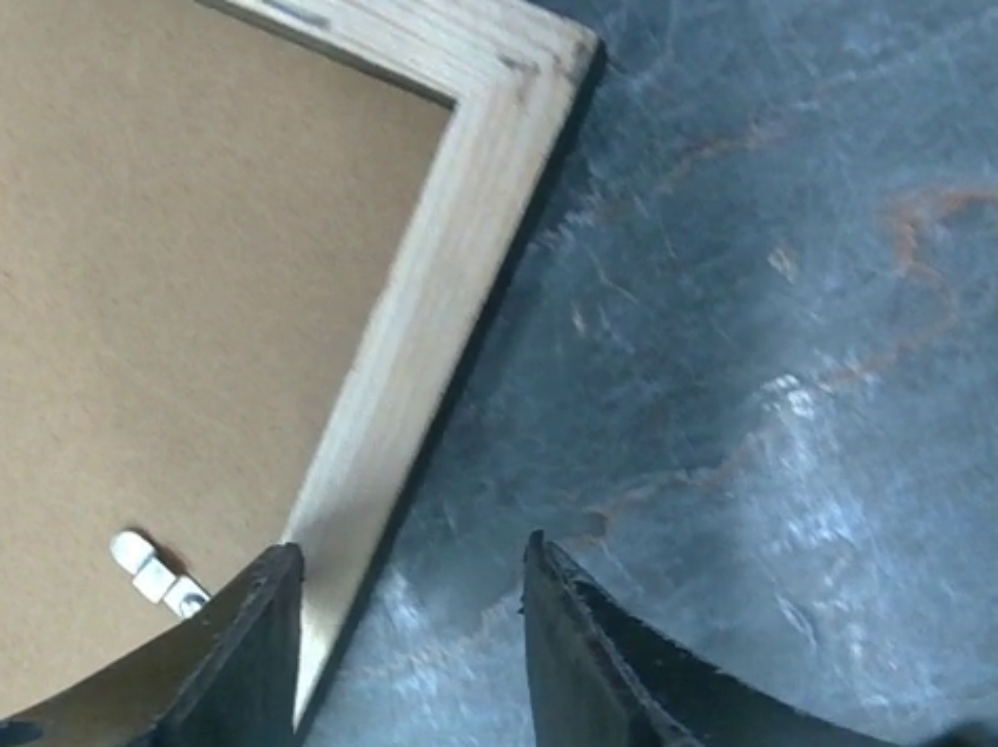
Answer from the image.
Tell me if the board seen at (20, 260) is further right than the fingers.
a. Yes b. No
b
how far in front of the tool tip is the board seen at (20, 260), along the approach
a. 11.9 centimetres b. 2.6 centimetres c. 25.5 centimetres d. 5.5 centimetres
d
